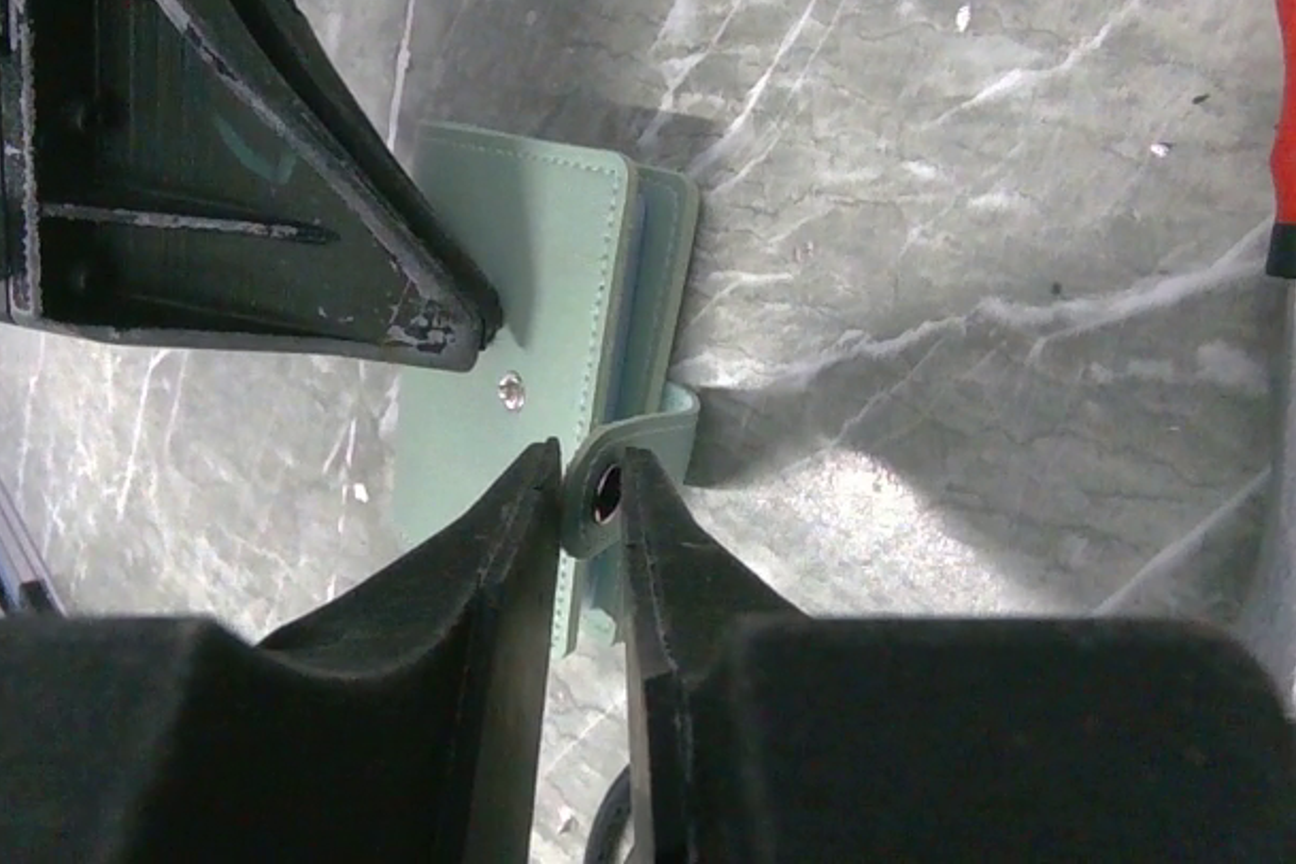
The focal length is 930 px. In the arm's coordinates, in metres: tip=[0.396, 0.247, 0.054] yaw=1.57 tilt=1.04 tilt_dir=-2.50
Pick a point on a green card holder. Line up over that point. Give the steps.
Green card holder: pixel (571, 220)
Spot straight below the gripper: (741, 431)
Error right in the picture ≈ -0.025 m
Error up in the picture ≈ 0.040 m
Picture right, in the arm's axes = (cos(yaw), sin(yaw)) = (cos(1.57), sin(1.57)) = (0.001, 1.000)
Picture up, in the arm's axes = (-sin(yaw), cos(yaw)) = (-1.000, 0.001)
Move = error right · picture right + error up · picture up = -0.025 · (0.001, 1.000) + 0.040 · (-1.000, 0.001) = (-0.040, -0.025) m
Target = tip + move = (0.396, 0.247) + (-0.040, -0.025) = (0.356, 0.222) m
Length of the move = √((-0.040)² + (-0.025)²) = 0.047 m
Lined up before moving (within 0.02 m)? 0.047 ≥ 0.02, so no
